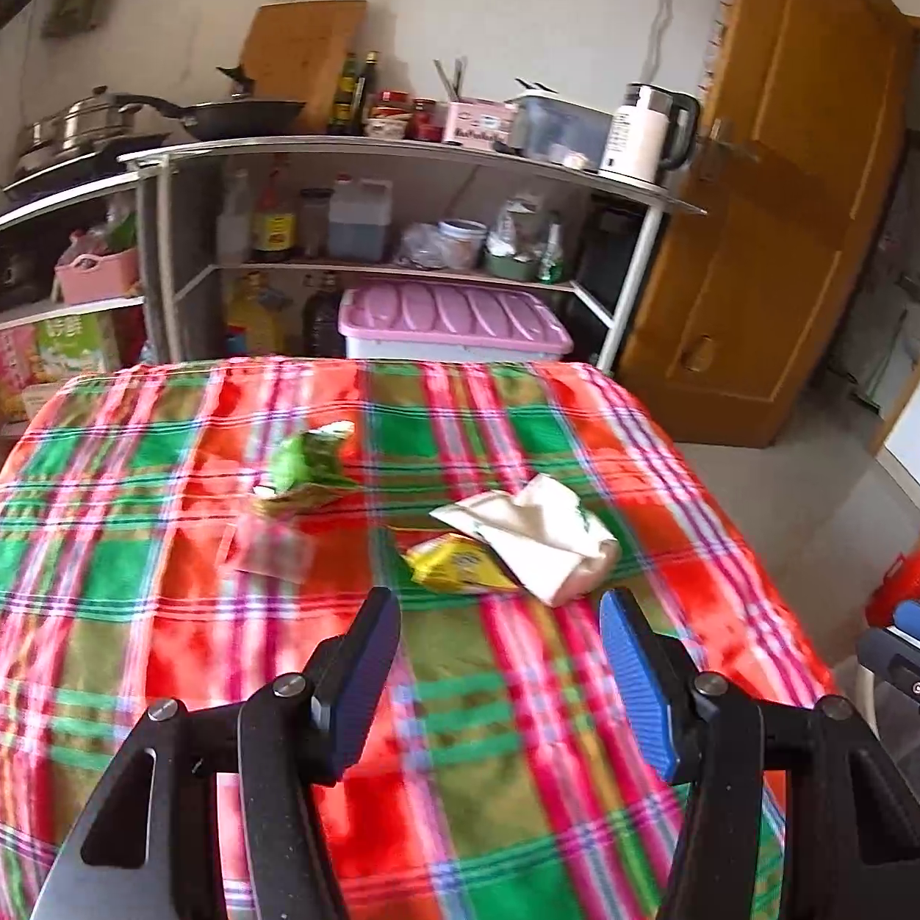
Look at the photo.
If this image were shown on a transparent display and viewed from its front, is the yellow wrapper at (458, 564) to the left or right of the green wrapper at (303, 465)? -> right
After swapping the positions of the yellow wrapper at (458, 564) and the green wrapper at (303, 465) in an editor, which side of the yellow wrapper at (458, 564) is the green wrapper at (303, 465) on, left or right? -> right
